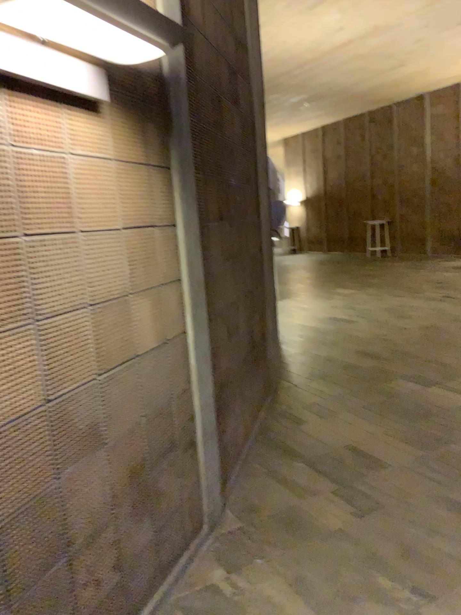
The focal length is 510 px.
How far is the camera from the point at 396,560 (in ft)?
7.45

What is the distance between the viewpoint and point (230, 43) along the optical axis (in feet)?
11.7

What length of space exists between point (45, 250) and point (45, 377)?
388mm

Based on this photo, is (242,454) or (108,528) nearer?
(108,528)

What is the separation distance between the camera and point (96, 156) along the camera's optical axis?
180cm

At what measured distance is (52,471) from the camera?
1585mm

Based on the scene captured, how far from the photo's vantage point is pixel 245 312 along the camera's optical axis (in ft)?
12.4

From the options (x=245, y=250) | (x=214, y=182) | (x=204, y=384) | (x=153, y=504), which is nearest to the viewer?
(x=153, y=504)

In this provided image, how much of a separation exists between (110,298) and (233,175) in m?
1.86

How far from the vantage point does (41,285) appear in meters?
1.53

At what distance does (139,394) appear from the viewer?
2070 millimetres

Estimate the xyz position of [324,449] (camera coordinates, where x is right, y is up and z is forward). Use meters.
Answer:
(0.62, -0.98, 3.36)

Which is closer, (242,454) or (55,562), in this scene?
(55,562)

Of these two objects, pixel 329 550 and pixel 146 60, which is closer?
pixel 146 60

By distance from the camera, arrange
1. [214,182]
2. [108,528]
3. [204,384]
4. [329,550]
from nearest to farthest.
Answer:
[108,528], [329,550], [204,384], [214,182]

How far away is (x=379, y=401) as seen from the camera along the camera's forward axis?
410cm

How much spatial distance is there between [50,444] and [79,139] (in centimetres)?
100

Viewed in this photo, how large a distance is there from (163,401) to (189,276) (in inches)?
24.9

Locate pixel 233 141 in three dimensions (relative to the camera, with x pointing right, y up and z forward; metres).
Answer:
(0.02, 1.09, 3.51)

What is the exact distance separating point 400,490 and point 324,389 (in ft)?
5.47

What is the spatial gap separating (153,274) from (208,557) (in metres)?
1.34

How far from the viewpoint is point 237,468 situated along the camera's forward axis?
3170mm

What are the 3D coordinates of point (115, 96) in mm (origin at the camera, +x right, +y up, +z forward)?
(-428, 766, 1910)
